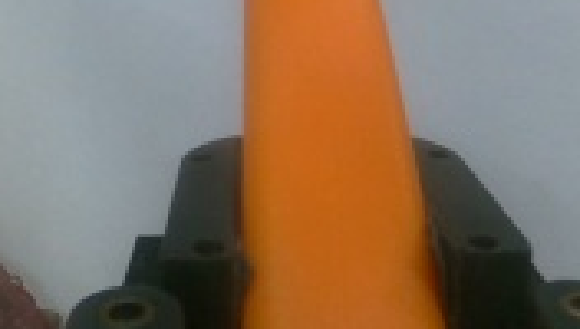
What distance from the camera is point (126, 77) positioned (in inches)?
7.68

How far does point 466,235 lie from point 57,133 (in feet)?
0.41

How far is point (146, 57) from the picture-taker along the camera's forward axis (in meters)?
0.20

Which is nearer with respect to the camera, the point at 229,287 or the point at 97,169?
the point at 229,287

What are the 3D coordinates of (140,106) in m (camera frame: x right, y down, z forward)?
(-0.040, -0.015, 0.188)

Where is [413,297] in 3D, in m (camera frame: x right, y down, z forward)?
(0.013, 0.015, 0.080)

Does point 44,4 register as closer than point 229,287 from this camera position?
No

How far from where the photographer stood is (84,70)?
7.67 inches

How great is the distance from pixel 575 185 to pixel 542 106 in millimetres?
28

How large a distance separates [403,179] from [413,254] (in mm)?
11

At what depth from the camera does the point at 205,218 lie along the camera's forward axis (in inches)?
3.39

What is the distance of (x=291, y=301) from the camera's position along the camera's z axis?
3.13 inches

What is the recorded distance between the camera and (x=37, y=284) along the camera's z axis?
5.98 inches

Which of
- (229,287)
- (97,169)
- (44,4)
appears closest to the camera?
(229,287)

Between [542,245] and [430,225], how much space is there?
97 millimetres

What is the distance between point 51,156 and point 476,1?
0.463ft

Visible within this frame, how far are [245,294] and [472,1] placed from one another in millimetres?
176

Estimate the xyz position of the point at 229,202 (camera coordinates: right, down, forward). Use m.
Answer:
(-0.008, 0.005, 0.091)

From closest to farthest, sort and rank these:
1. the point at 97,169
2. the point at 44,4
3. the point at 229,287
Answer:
the point at 229,287
the point at 97,169
the point at 44,4

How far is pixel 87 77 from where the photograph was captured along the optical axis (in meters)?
0.19

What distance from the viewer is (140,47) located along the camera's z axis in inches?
8.01

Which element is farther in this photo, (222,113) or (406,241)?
(222,113)

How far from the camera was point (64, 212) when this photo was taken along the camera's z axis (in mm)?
164
